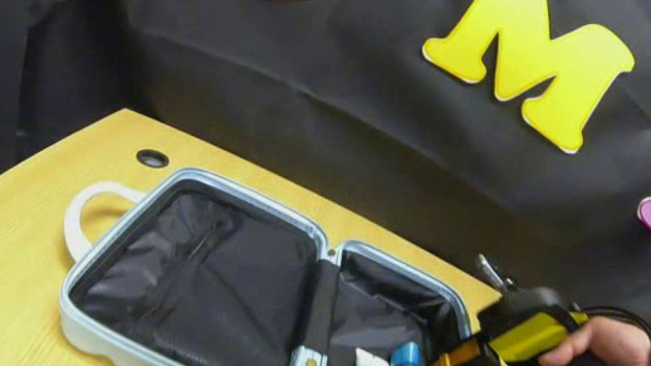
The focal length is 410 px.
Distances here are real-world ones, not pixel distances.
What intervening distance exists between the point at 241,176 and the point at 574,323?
1.795 feet

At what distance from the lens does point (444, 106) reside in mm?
625

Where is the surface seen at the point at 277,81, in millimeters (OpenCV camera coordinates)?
(-73, -192, 637)

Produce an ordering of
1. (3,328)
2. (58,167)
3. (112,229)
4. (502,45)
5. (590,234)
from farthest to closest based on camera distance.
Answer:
(590,234) > (502,45) > (58,167) > (112,229) > (3,328)

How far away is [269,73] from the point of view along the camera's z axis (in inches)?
24.89

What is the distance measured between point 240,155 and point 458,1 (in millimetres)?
488

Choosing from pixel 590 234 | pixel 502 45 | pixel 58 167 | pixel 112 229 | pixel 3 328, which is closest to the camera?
pixel 3 328

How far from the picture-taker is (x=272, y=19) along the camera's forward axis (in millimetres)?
594

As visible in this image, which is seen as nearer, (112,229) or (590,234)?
(112,229)

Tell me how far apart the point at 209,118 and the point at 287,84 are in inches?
6.13

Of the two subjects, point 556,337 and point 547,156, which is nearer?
point 556,337

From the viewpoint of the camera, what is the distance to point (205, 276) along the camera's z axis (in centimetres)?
36.0

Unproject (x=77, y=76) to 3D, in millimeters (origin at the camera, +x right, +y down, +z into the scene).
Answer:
(-451, -258, 633)

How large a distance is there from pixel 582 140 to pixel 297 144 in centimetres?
51.9

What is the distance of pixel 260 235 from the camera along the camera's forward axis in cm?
46.4

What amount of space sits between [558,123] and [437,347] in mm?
469

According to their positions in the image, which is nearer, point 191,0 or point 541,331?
point 541,331

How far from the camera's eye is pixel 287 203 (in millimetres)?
660

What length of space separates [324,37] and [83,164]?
42.1cm

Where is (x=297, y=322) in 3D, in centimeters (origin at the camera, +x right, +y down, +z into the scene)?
(-2.5, 15.1, 36.0)

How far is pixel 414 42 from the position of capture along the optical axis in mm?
593

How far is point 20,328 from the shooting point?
0.784ft

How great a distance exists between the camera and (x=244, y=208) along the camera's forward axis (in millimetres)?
492
